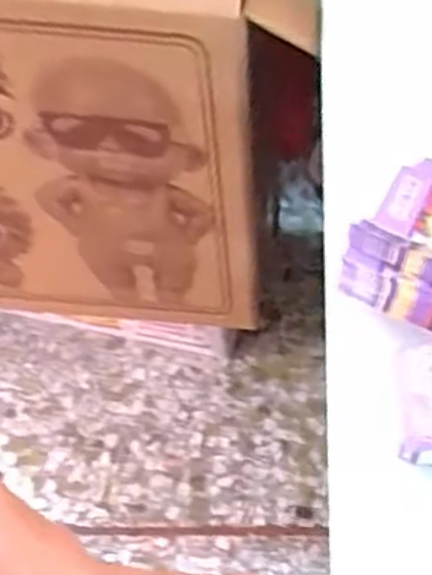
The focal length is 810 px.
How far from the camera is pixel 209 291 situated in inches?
41.63

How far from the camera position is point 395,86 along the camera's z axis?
89.8 cm

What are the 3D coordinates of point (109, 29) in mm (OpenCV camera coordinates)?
(-90, -222, 772)

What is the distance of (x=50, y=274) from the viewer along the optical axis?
107.7cm

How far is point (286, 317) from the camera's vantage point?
1278mm

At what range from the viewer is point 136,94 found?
2.717ft

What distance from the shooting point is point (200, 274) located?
1.033m

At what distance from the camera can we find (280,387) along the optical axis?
48.13 inches

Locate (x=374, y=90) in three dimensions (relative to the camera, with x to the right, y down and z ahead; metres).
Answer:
(0.176, -0.213, 0.917)

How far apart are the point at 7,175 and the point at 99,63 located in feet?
0.679

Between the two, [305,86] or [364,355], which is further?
[305,86]

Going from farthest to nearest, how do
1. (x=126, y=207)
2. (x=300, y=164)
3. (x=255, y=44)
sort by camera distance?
(x=300, y=164)
(x=126, y=207)
(x=255, y=44)

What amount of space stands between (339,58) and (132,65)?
0.245m

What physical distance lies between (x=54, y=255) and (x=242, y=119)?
1.094 ft

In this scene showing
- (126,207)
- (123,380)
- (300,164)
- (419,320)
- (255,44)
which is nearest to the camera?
(419,320)

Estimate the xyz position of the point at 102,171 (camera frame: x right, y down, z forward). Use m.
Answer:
(-0.119, -0.121, 0.925)

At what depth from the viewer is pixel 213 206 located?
935 mm

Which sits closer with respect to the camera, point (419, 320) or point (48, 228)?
point (419, 320)

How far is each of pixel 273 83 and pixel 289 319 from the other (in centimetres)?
50.7

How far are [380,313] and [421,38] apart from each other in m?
0.431

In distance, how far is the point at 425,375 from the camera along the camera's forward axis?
43.0cm

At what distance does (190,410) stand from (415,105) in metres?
0.550

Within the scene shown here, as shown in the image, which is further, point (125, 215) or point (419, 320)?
point (125, 215)
